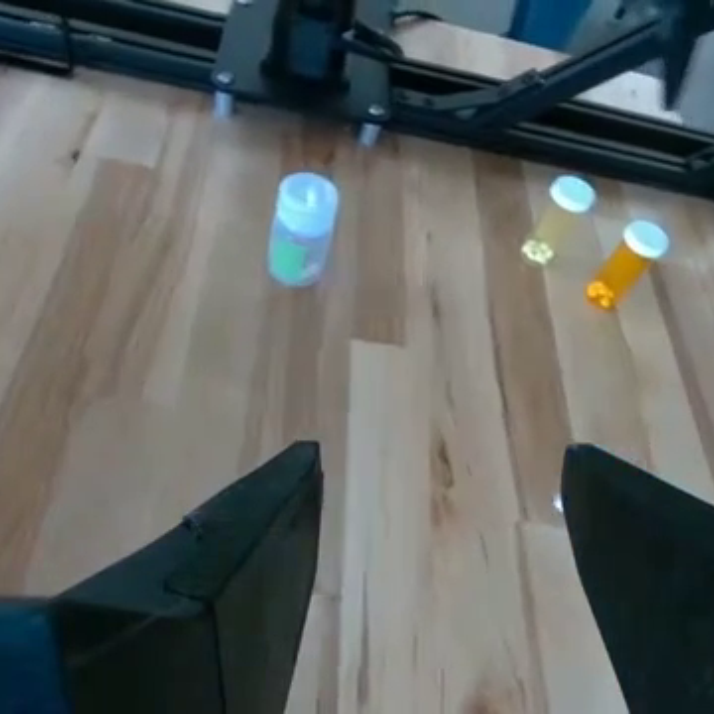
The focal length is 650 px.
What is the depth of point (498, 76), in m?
0.54
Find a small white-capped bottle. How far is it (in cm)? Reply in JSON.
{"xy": [306, 209], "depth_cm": 33.6}
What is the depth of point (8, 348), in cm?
31.1
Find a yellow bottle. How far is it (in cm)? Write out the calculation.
Pixel: (645, 240)
Edges: (589, 299), (659, 226)
Span in pixels = √((659 − 589)² + (299 − 226)²) = 101 px
Physical span ≈ 6.3 cm
Depth = focal length × physical span ÷ span in pixels = 650 × 6.3 ÷ 101 = 40.5 cm
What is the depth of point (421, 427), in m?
0.34
